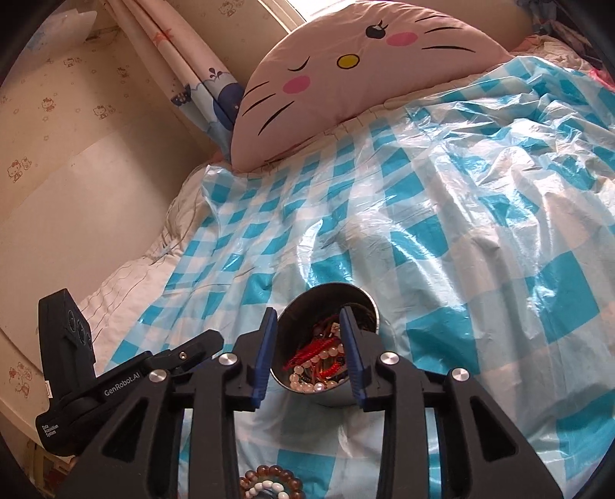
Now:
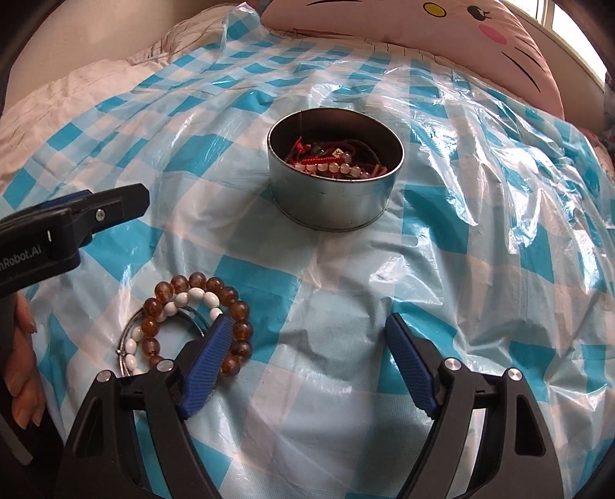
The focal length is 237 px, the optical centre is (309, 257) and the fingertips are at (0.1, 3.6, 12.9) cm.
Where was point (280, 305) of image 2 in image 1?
[323, 479]
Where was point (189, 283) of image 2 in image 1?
[258, 474]
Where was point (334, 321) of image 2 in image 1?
[363, 484]
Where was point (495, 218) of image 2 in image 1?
[506, 300]
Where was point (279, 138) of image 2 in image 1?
[281, 342]
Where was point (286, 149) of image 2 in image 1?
[292, 350]
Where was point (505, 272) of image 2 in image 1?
[530, 364]
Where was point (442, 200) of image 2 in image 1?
[441, 327]
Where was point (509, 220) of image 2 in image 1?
[523, 288]
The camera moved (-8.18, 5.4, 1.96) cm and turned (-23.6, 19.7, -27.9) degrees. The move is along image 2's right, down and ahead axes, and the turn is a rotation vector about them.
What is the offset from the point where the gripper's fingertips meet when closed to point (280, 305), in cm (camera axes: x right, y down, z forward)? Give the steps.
Same point in image 1: (323, 479)
Lens distortion: too large to triangulate
Depth ~ 13.0 cm
Right of the camera = (x - centre x) * depth / focal length = (280 - 309) * 13.0 / 237 = -1.6 cm
Down from the camera = (y - centre y) * depth / focal length = (305 - 257) * 13.0 / 237 = 2.6 cm
From the fingertips = (right, down, depth) - fingertips = (-1.6, 2.6, 13.0) - (0.1, 3.6, 12.9) = (-1.7, -1.0, 0.1) cm
Between the fingers? yes
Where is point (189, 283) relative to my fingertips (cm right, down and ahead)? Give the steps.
Same point in image 1: (258, 474)
Lens distortion: too large to triangulate
Depth ~ 12.4 cm
Right of the camera ~ -6.9 cm
Down from the camera ~ 1.5 cm
From the fingertips = (right, down, depth) - fingertips = (-6.9, 1.5, 12.4) - (0.1, 3.6, 12.9) = (-7.0, -2.1, -0.5) cm
Between the fingers? no
